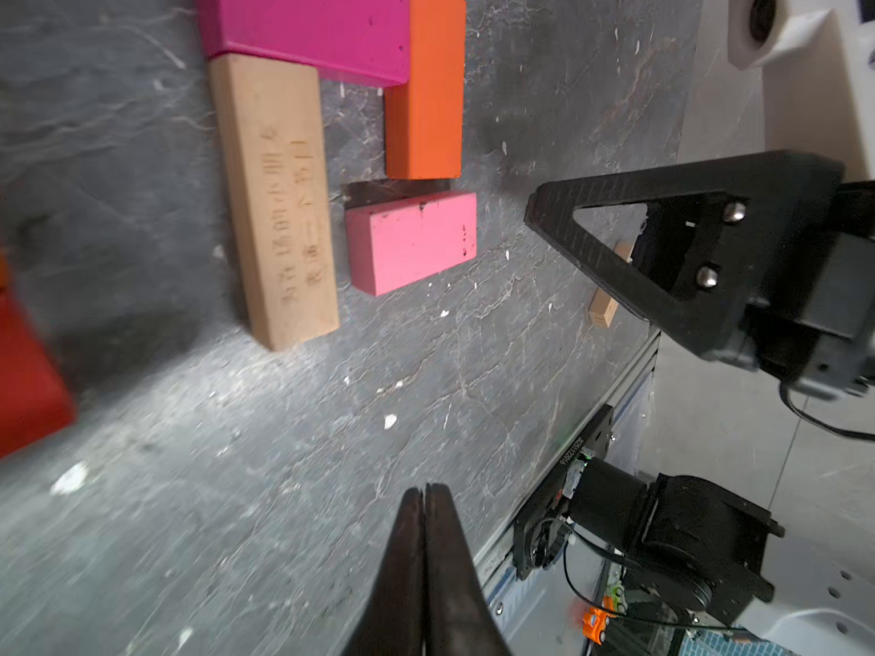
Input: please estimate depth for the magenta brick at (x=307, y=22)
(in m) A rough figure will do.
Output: 0.10 m.
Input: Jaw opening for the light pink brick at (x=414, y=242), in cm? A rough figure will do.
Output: 3 cm.
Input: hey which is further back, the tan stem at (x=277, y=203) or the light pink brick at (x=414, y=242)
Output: The light pink brick.
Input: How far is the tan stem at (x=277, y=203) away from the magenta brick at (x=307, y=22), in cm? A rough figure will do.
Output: 4 cm.
